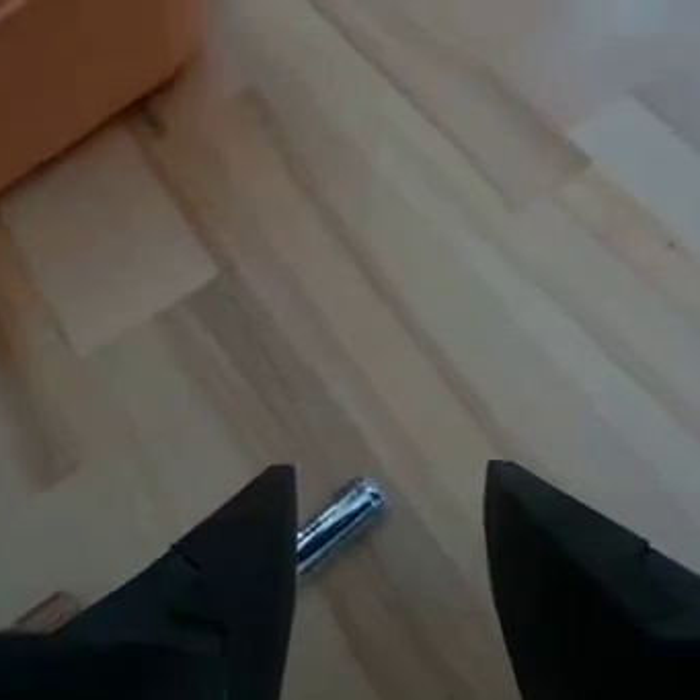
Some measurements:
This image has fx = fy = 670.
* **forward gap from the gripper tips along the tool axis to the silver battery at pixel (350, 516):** 2.7 centimeters.
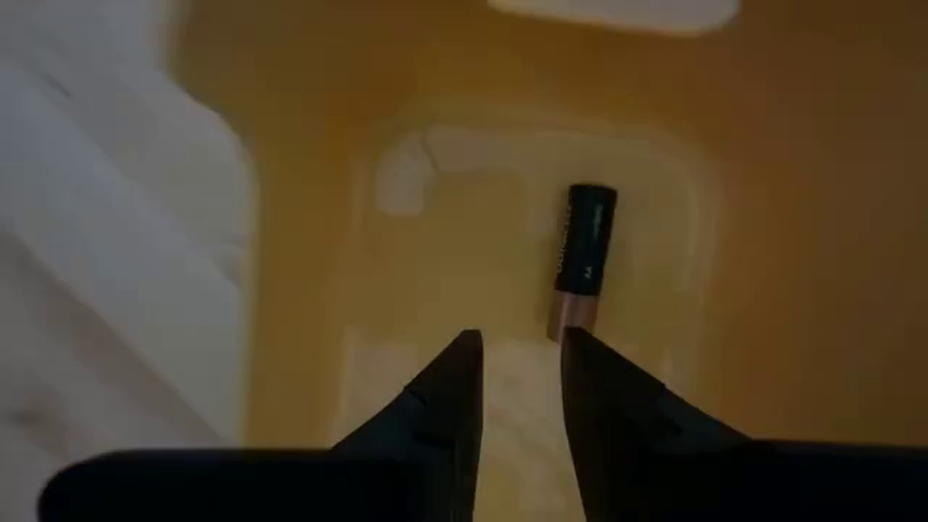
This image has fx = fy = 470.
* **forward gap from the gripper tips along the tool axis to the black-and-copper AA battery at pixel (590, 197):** 4.5 centimeters.
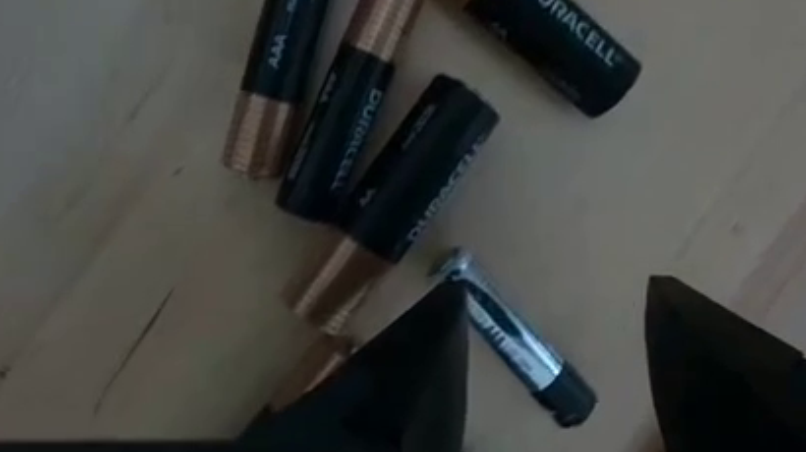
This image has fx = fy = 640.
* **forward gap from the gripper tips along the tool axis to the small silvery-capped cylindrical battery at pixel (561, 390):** 0.8 centimeters.
